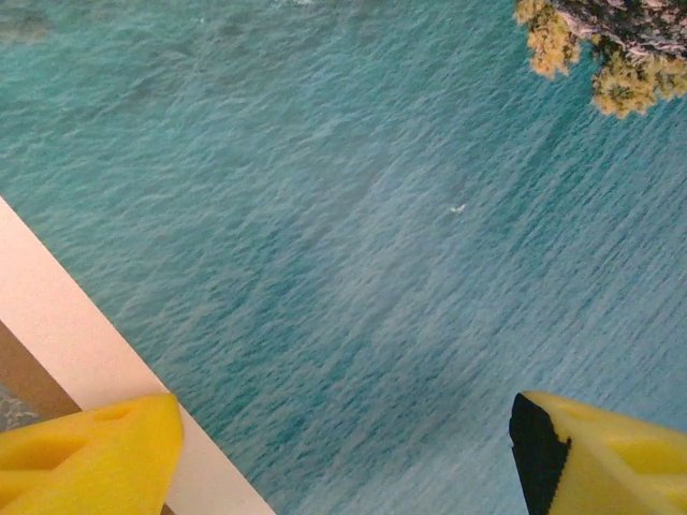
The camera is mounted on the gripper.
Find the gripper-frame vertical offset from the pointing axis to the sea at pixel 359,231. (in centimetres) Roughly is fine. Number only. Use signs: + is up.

3

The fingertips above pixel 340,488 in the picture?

yes

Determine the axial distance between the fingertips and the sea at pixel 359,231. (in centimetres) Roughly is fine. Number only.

3

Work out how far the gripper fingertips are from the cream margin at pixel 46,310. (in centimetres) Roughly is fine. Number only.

7

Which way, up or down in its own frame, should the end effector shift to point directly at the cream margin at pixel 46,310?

up

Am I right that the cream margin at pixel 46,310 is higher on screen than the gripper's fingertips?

yes

